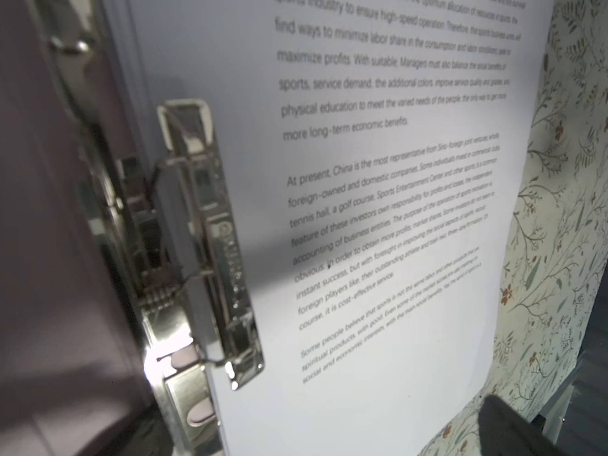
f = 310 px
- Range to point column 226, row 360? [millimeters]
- 96 mm
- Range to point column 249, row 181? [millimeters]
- 93 mm
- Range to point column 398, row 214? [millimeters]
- 137 mm
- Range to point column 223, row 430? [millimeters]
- 109 mm
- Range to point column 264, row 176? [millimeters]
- 95 mm
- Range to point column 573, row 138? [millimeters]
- 247 mm
